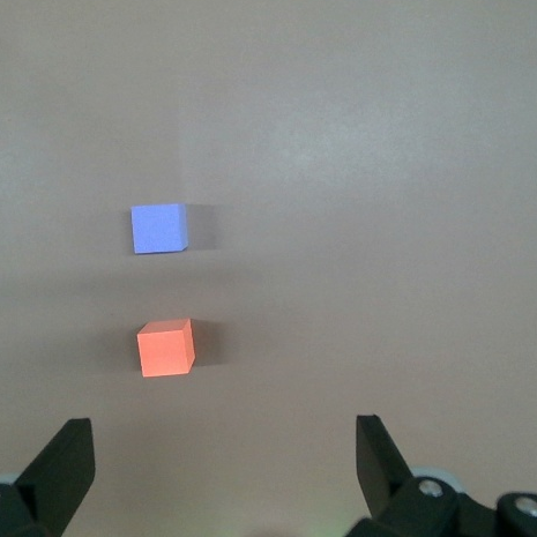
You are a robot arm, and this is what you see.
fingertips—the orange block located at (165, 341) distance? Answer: 44.8cm
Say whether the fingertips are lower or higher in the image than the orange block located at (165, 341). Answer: lower
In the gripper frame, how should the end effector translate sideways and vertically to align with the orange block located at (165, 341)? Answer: left 10.4cm, down 9.6cm
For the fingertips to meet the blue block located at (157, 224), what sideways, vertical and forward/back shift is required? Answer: left 10.9cm, up 5.9cm, forward 41.5cm
